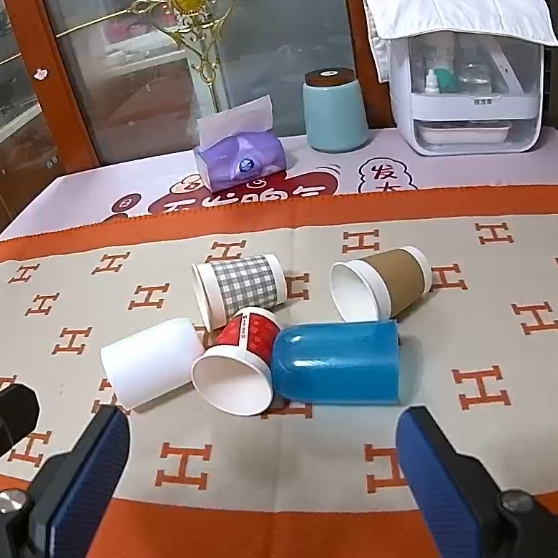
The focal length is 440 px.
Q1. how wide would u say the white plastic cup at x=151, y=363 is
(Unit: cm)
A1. 6.2 centimetres

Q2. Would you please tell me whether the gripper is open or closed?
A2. The gripper is open.

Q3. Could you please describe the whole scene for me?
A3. Several cups lie on their sides on a beige cloth with orange borders and a repeated orange letter H pattern. Behind them are a purple tissue pack, a light blue canister and a white storage box partly covered by a white cloth. A glass-fronted cabinet with a wooden frame stands in the background, and the gripper's dark fingers show at the bottom corners.

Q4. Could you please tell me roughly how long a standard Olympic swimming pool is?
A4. A standard Olympic swimming pool is 50 metres long.

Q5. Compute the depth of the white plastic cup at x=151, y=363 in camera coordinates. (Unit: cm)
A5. 37.5 centimetres

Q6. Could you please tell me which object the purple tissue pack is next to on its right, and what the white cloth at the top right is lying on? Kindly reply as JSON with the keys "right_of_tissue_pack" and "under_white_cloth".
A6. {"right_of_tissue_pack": "a light blue canister with a dark lid", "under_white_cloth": "a white storage box with a clear front"}

